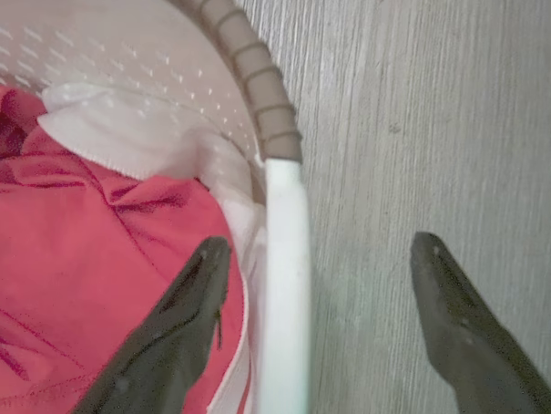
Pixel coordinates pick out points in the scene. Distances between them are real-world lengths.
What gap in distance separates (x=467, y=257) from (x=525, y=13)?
0.485ft

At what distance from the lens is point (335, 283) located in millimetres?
259

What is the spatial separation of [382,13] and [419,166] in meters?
0.095

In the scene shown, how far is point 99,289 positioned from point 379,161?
0.520ft

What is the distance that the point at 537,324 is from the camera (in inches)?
9.55

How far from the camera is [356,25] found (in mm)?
260

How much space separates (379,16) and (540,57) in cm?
9.7

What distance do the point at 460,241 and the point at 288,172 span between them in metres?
0.177

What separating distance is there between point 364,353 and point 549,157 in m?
0.153

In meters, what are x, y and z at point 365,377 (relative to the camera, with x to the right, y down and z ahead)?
(0.051, 0.095, 0.257)

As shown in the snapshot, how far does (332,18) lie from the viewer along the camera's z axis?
262mm

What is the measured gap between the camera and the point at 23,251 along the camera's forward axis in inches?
8.16

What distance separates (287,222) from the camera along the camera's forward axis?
4.07 inches

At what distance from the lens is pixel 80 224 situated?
212 millimetres

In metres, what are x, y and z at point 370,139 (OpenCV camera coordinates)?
(0.056, -0.040, 0.258)

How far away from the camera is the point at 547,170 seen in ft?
0.795

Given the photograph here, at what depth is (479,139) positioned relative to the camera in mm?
249

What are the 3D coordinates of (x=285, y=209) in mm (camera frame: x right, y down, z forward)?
(2, 0, 105)
